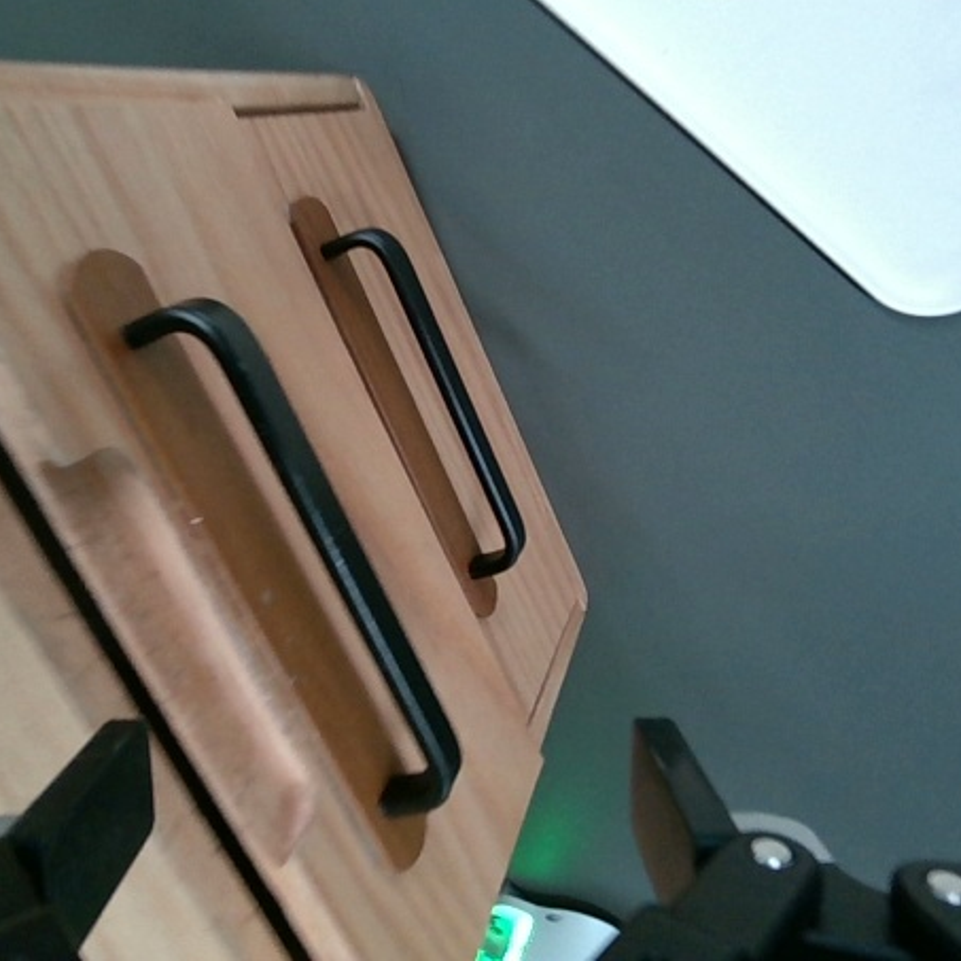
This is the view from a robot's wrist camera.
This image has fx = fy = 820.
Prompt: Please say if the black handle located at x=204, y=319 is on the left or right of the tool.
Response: Left

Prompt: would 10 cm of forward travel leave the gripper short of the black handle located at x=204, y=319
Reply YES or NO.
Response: NO

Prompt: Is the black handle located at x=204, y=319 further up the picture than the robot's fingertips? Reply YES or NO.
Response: YES

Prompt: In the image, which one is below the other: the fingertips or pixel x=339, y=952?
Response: Pixel x=339, y=952

